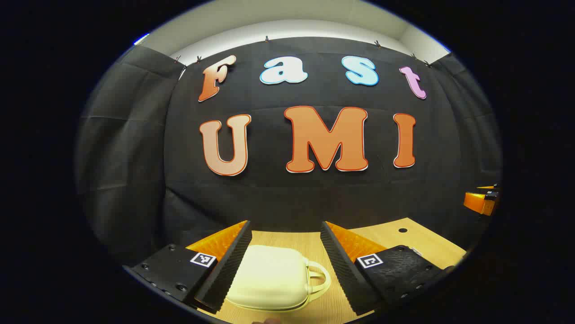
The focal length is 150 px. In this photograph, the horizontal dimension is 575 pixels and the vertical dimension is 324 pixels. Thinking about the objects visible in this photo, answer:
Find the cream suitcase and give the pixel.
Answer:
(274, 278)

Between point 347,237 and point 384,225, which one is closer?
point 347,237

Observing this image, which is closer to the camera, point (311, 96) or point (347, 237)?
point (347, 237)

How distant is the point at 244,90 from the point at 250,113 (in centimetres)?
15.4

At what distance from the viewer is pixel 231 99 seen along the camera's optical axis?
0.623 metres

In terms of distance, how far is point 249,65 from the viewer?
0.579 m

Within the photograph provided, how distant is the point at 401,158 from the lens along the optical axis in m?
0.554

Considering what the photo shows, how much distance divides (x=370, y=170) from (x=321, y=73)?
0.575 m

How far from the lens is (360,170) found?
23.72 inches

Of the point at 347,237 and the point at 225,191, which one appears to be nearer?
the point at 347,237

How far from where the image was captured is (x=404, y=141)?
532 mm

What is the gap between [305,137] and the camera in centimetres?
60.5

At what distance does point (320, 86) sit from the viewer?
0.555 m

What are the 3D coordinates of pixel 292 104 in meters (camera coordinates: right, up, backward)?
(0.026, 0.307, -0.590)

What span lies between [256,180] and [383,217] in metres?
0.742

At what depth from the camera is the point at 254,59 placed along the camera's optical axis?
57.0cm

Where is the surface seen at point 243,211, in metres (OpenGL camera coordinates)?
(-0.229, -0.280, -0.703)

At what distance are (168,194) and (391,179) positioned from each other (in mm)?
1381

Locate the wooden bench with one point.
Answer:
[404, 238]
